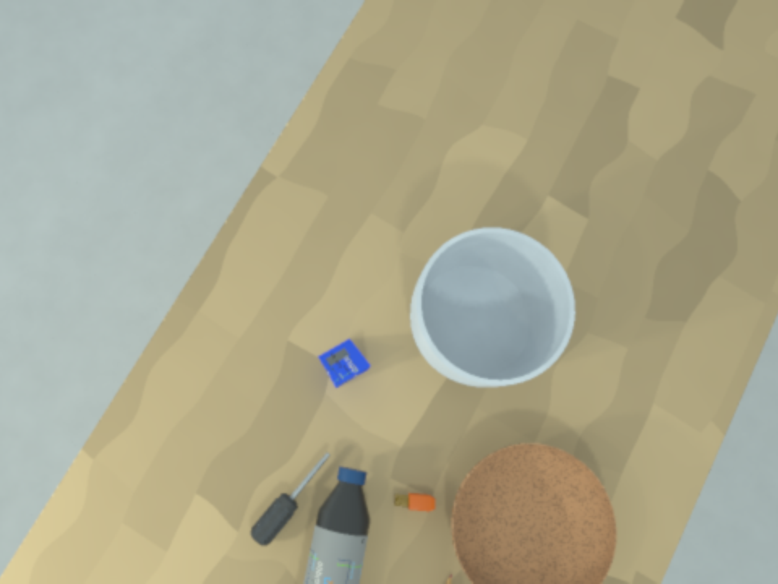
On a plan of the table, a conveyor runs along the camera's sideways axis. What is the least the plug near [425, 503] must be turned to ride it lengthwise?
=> 5°
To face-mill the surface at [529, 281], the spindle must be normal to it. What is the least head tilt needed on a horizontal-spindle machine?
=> 7°
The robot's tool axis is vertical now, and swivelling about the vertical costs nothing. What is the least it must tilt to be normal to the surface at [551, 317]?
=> 87°
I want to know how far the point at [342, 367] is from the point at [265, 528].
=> 183mm
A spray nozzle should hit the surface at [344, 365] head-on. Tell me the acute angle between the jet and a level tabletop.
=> 37°
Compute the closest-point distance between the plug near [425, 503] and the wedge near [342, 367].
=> 129mm
